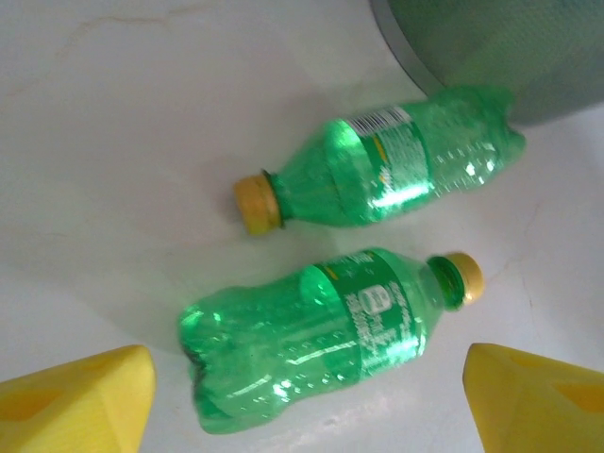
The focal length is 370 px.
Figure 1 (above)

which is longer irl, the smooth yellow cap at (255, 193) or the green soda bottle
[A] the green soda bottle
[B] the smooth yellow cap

[A] the green soda bottle

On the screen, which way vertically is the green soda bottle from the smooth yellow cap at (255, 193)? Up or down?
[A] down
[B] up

[A] down

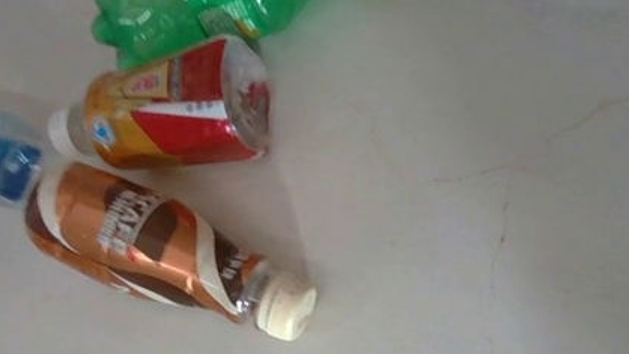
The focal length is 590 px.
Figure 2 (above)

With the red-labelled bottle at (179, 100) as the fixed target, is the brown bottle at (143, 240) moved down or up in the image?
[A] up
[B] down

[A] up

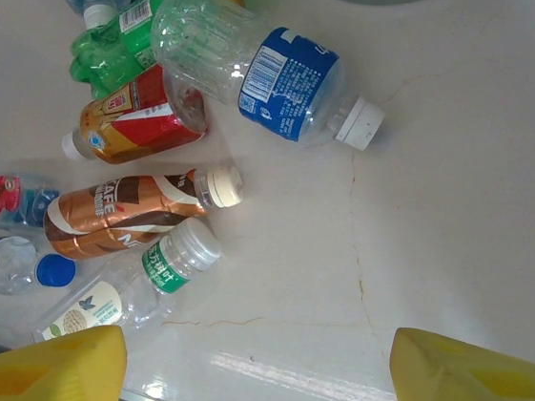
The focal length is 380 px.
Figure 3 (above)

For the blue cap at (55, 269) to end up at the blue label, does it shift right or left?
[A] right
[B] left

[A] right

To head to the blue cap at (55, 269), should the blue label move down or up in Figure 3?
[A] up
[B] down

[B] down

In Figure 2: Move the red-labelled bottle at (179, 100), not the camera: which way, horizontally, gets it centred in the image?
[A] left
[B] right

[B] right

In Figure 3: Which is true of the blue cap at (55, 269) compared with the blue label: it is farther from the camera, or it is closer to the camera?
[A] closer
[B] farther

[B] farther

